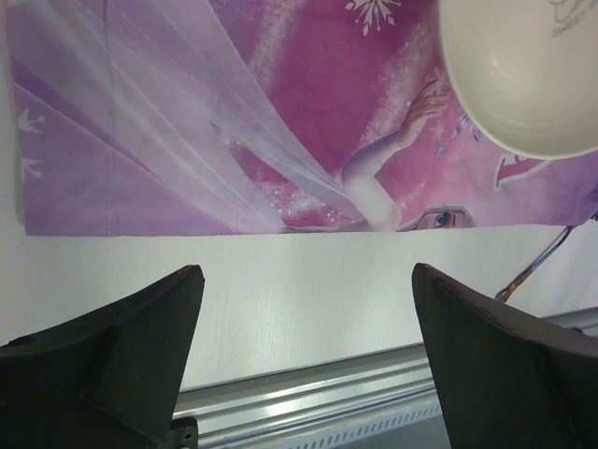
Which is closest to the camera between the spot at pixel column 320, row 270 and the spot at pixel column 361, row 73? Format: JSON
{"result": "spot at pixel column 361, row 73"}
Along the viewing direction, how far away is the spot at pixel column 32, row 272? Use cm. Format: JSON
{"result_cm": 23.7}
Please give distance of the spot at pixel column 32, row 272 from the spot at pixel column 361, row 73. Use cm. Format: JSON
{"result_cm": 26.0}
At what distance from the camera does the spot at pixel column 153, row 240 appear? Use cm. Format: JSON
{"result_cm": 25.9}
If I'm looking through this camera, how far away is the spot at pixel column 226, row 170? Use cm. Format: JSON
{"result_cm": 25.2}
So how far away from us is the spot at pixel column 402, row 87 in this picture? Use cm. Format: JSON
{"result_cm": 27.2}
